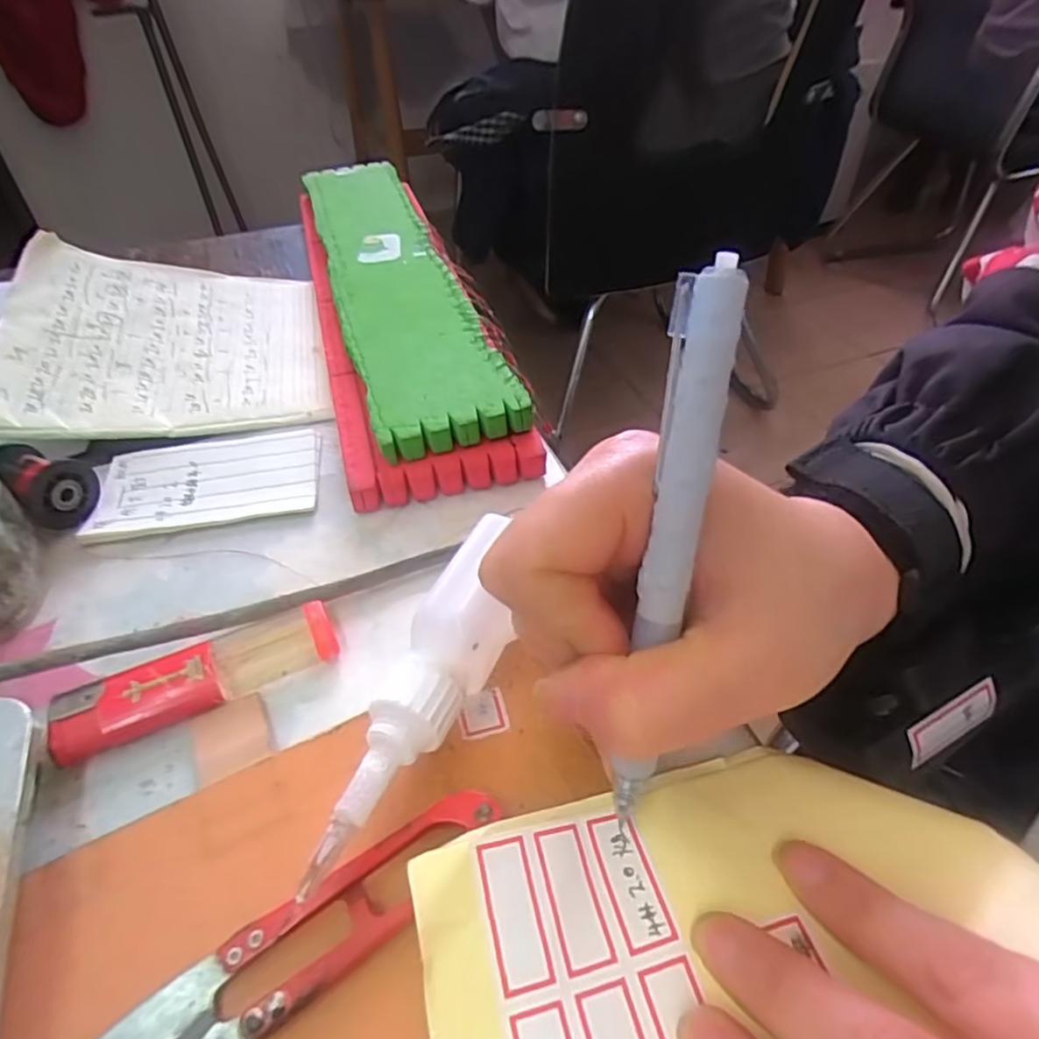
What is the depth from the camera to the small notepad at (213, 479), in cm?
27.5
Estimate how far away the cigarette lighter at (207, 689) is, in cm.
20.4
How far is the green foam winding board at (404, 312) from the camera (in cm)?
37.0
